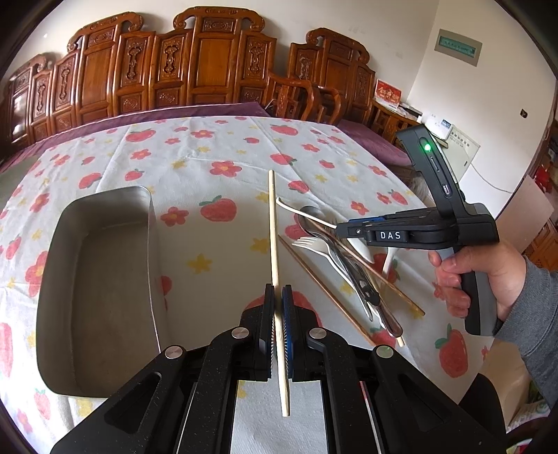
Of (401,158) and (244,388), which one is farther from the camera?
(401,158)

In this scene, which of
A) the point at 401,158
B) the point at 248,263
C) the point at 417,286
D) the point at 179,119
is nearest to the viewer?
the point at 248,263

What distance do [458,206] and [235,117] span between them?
23.84 inches

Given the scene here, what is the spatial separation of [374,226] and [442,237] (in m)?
0.062

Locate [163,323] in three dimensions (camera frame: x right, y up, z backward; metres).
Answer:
(-0.090, -0.067, -0.141)

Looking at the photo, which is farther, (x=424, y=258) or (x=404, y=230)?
(x=424, y=258)

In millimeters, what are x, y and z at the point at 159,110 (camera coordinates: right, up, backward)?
(-612, 650, -832)

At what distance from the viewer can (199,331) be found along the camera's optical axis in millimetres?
169

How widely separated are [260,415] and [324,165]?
442 millimetres

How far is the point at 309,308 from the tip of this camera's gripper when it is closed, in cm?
9.2

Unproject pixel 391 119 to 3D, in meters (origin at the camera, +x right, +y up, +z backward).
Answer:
(0.763, 0.802, -1.149)

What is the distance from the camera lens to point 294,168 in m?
0.395

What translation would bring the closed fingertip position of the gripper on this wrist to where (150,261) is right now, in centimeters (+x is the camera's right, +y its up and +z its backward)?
(-10.1, 1.6, -1.7)

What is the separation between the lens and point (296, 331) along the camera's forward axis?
0.084 meters

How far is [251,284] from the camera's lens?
0.704 feet

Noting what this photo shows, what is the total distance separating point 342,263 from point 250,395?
0.554ft

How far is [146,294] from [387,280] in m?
0.279

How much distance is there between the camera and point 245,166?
0.364 m

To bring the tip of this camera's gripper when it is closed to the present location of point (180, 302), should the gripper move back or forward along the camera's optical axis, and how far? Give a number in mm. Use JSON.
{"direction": "forward", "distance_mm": 52}

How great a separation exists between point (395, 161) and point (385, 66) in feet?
3.370

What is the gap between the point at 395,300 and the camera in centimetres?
23.5

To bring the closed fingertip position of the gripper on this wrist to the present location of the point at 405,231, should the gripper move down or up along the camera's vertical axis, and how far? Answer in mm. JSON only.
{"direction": "up", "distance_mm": 39}

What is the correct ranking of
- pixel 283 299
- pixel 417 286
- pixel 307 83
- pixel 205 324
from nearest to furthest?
pixel 283 299
pixel 205 324
pixel 417 286
pixel 307 83

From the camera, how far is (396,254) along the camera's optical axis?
0.961ft

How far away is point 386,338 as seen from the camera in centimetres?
19.7

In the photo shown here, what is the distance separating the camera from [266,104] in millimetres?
1063

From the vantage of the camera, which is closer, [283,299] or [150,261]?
[283,299]
